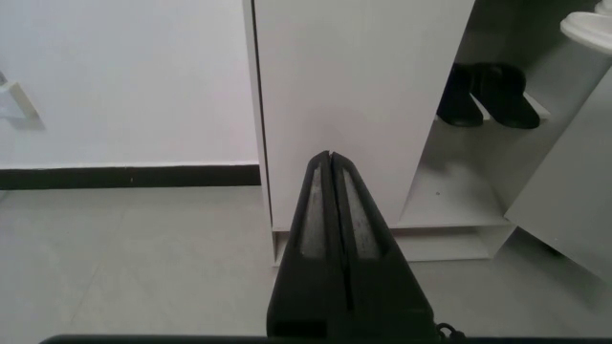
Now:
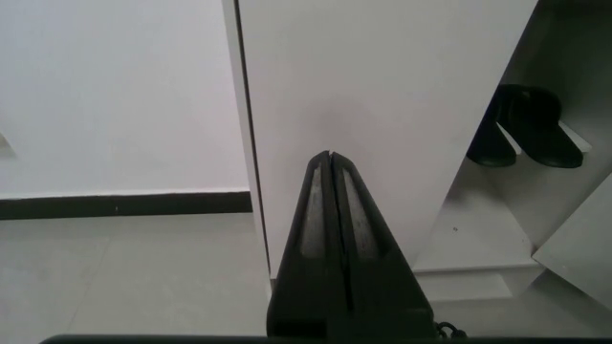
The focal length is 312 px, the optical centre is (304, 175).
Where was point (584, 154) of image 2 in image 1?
[543, 119]
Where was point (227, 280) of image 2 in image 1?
[233, 242]
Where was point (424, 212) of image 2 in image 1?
[405, 165]
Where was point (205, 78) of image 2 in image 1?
[216, 57]
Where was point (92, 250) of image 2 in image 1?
[109, 217]
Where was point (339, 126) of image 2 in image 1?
[333, 82]
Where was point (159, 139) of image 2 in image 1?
[173, 113]
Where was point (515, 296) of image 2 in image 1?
[492, 256]
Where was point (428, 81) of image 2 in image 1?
[403, 44]
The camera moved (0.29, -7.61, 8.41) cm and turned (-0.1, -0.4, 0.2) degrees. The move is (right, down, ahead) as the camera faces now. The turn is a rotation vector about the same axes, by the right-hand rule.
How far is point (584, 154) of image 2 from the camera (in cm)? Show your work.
In image 1: (543, 119)
Lens distortion: small
Corrected for the turn = (543, 119) rotated by (0.1, 0.4, -0.2) degrees = (546, 117)
Disparity in x = 546 - 584 = -38 px
Pixels from centre = 546 - 304 = 242 px
Depth = (focal length * move right - pixels from centre * move ahead) / disparity = (312 * 0.29 - 242 * 8.41) / (-38) = (90.48 - 2035.22) / (-38) = -1944.74 / (-38) = 51.2 cm
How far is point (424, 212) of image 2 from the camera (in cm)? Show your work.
In image 1: (405, 165)
Lens distortion: small
Corrected for the turn = (405, 165) rotated by (0.1, 0.4, -0.2) degrees = (407, 164)
Disparity in y = 164 - 212 = -48 px
Pixels from centre = 164 - 175 = -11 px
Depth = (focal length * move down - pixels from centre * move ahead) / disparity = (312 * (-7.61) - (-11) * 8.41) / (-48) = (-2374.32 - (-92.51)) / (-48) = -2281.81 / (-48) = 47.5 cm
